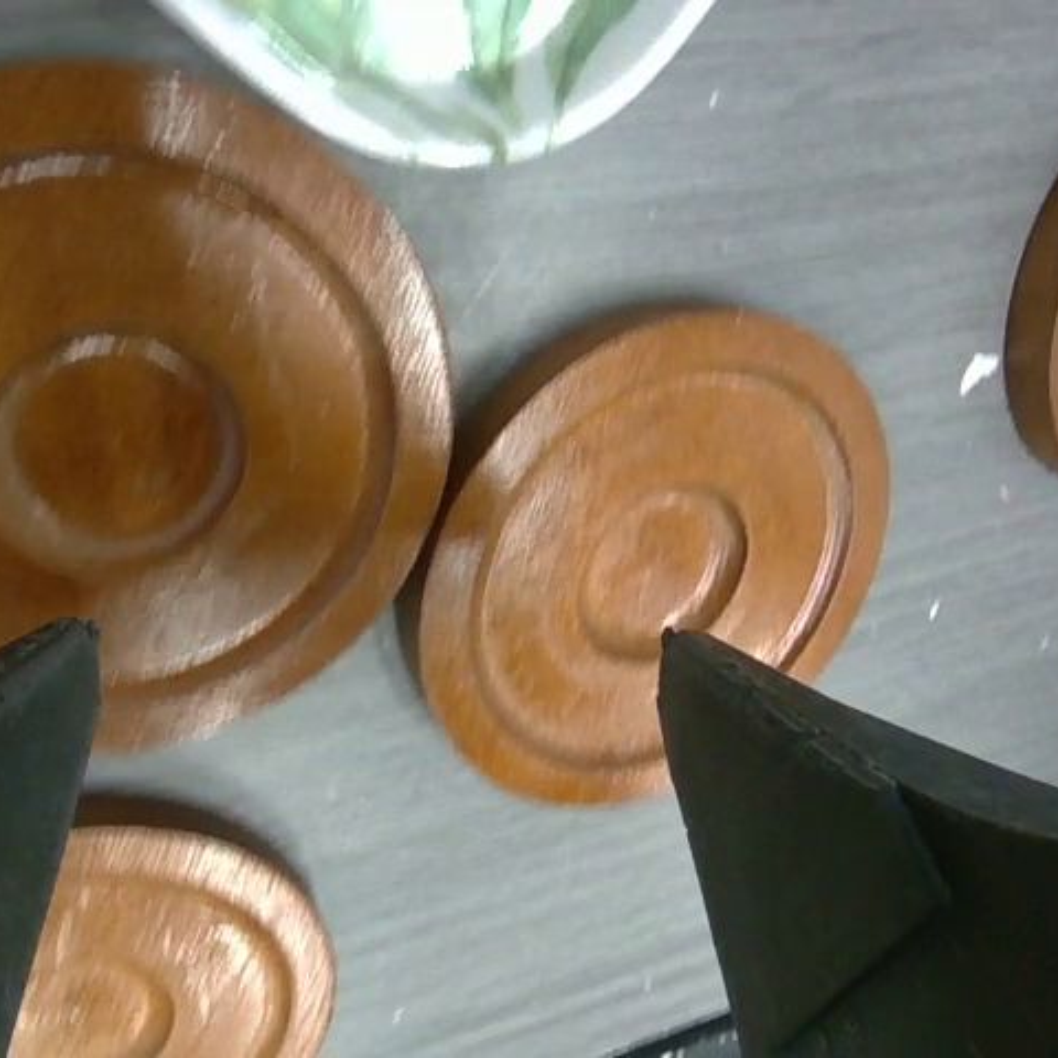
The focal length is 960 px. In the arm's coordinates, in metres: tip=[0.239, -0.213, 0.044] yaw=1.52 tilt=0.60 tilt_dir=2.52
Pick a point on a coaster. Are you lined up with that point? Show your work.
Coaster: at (78, 375)
Going straight down, the gripper lands at: (336, 596)
Error right in the image ≈ -0.039 m
Error up in the image ≈ 0.042 m
Image right, in the arm's axes = (cos(yaw), sin(yaw)) = (cos(1.52), sin(1.52)) = (0.051, 0.999)
Image up, in the arm's axes = (-sin(yaw), cos(yaw)) = (-0.999, 0.051)
Move = error right * image right + error up * image up = -0.039 * (0.051, 0.999) + 0.042 * (-0.999, 0.051) = (-0.044, -0.037) m
Goal = tip + move = (0.239, -0.213) + (-0.044, -0.037) = (0.195, -0.250) m
Distance to move = sqrt((-0.044)^2 + (-0.037)^2) = 0.057 m
Lined up (within 0.02 m)? 0.057 >= 0.02, so no
